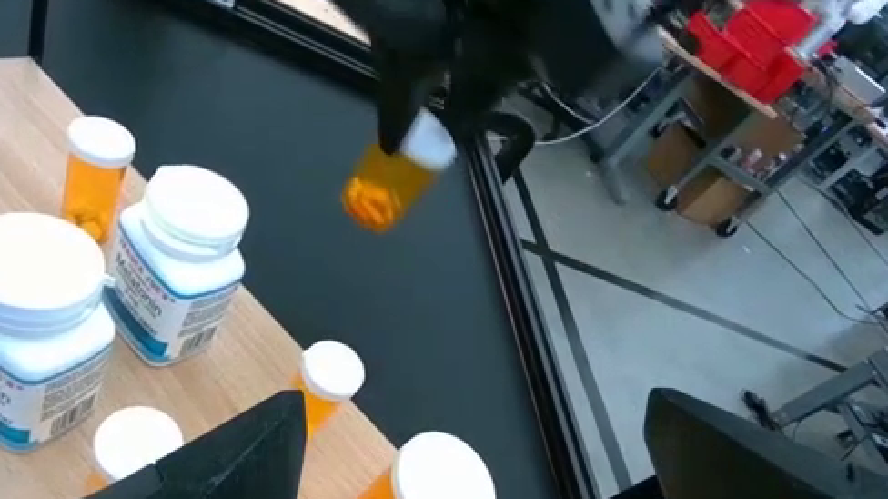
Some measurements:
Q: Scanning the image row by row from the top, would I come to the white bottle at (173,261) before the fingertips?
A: Yes
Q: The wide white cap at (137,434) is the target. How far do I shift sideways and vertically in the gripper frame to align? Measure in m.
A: Left 0.100 m / down 0.047 m
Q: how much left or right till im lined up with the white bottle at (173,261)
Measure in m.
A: Left 0.108 m
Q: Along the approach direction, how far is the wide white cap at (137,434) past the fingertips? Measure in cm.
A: Approximately 6.5 cm
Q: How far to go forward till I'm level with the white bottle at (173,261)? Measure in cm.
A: Approximately 12.8 cm
